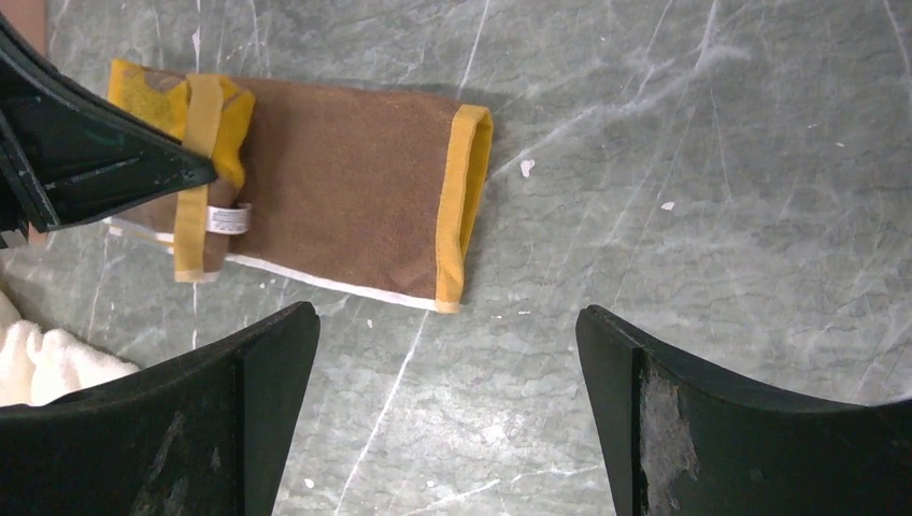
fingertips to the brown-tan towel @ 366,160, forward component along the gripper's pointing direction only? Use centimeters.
I'd say 14.8 cm.
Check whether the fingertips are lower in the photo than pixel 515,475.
No.
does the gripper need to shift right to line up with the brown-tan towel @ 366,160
no
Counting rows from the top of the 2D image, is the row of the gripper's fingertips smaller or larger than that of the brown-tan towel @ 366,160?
The row number is larger for the gripper's fingertips.
